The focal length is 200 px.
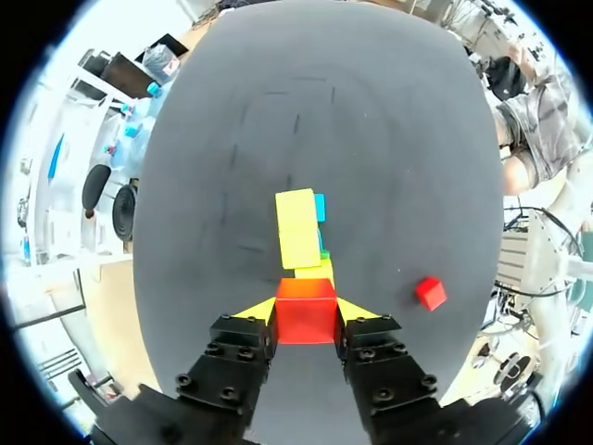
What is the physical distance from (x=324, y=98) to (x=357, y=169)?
0.12 m

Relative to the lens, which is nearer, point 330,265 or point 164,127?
point 330,265

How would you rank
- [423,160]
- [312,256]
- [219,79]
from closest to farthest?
[312,256] < [423,160] < [219,79]

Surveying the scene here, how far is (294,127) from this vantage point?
0.24 meters

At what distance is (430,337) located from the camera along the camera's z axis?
8.84 inches

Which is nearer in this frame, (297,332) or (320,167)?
(297,332)

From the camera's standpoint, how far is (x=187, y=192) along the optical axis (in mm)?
257

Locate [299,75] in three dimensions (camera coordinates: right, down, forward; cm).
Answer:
(-0.9, -24.3, 24.5)

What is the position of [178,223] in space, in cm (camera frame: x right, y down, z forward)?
(-19.8, -0.4, 25.8)

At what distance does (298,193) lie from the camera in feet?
0.50

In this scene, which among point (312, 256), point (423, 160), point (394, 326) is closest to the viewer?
point (394, 326)

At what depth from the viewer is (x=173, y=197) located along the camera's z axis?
0.849 feet

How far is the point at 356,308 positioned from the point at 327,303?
16 mm

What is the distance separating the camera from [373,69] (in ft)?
0.77

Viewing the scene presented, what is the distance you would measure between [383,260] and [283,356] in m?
0.20

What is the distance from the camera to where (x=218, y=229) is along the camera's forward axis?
0.826ft

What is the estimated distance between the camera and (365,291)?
235 millimetres

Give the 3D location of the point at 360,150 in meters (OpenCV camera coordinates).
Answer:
(0.073, -0.100, 0.237)

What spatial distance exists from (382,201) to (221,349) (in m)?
0.23

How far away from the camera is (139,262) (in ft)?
0.87

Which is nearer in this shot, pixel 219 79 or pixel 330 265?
pixel 330 265

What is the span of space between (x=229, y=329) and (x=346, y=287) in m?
0.19

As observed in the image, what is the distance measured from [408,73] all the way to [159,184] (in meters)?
0.47
